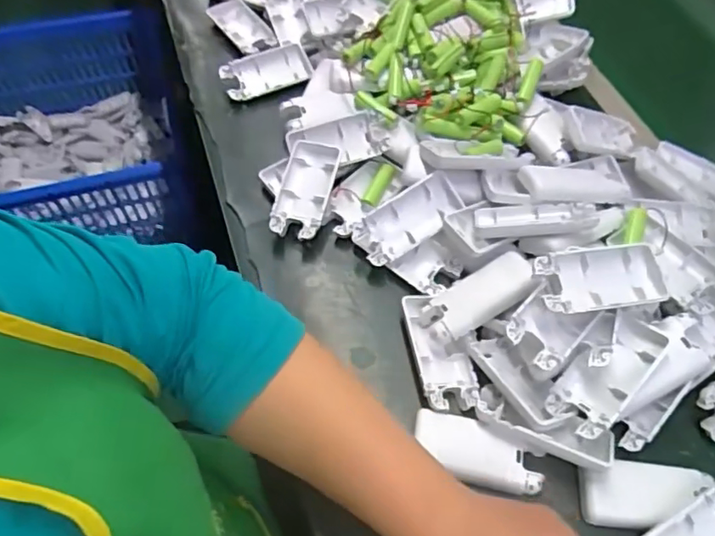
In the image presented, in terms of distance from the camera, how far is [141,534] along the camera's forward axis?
246 millimetres

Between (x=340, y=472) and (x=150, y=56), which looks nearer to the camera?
(x=340, y=472)

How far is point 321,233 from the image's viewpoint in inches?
20.41

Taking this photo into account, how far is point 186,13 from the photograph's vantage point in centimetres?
69.7

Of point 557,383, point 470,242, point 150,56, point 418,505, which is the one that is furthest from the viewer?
point 150,56

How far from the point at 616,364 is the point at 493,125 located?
0.788 ft

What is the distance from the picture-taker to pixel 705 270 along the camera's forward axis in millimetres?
448

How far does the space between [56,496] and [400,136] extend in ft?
1.388

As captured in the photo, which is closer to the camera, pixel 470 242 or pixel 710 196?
pixel 470 242

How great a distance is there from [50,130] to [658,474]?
144.8cm

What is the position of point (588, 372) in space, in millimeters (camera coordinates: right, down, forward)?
(167, 76, 413)

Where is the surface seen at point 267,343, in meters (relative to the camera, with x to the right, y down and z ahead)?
(-0.058, 0.048, 0.365)

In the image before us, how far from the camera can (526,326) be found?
1.310ft

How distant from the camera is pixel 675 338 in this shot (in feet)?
1.353

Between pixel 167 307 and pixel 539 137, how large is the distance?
0.377 meters

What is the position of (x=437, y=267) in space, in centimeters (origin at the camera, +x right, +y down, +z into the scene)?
(7.0, 0.0, 49.6)

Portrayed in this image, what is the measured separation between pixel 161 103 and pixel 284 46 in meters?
0.858

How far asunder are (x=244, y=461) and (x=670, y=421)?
368 millimetres

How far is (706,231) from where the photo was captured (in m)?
0.505

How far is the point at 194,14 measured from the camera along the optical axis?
2.274 feet

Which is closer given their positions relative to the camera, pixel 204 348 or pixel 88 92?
pixel 204 348

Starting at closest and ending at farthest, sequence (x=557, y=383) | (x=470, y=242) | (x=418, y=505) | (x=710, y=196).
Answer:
(x=418, y=505) → (x=557, y=383) → (x=470, y=242) → (x=710, y=196)

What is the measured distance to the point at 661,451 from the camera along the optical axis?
41.7cm
